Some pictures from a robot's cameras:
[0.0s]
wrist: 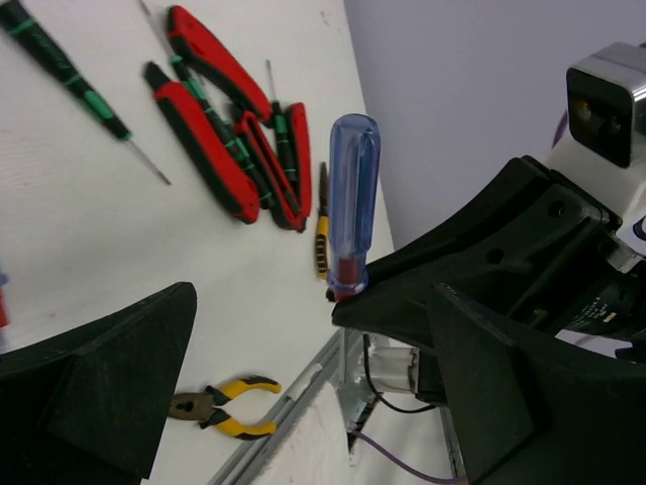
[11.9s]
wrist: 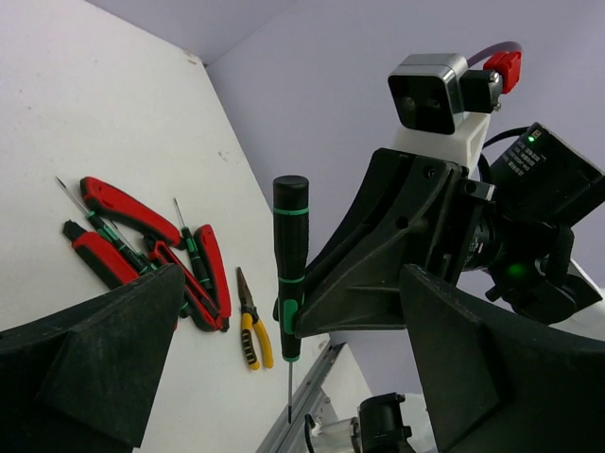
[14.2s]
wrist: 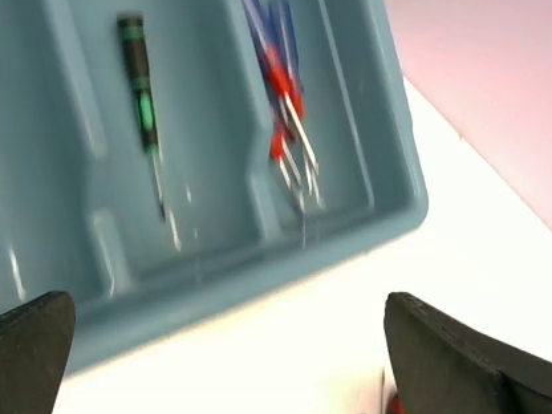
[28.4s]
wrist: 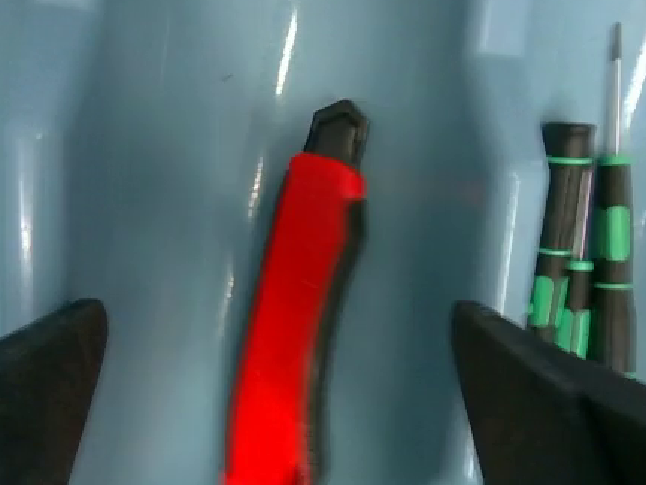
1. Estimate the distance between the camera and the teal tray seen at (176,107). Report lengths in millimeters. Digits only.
193
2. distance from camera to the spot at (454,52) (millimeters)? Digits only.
190
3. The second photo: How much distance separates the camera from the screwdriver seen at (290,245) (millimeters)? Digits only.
158
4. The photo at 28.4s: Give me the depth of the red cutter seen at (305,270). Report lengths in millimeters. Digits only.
204
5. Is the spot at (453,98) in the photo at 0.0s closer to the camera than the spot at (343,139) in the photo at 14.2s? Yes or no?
no
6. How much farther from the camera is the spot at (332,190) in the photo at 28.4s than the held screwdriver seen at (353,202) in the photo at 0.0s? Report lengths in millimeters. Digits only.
53
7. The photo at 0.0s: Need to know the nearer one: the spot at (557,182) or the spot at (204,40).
spot at (557,182)
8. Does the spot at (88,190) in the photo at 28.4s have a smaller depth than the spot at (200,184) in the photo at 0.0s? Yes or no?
yes
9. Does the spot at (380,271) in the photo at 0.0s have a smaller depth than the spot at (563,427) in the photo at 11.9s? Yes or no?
no
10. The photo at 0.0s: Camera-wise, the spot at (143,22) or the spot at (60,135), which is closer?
spot at (60,135)
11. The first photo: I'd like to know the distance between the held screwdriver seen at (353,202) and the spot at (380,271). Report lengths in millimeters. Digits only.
57
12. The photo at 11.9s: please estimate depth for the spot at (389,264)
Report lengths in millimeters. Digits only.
208
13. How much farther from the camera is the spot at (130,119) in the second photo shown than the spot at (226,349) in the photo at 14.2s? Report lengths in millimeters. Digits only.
138
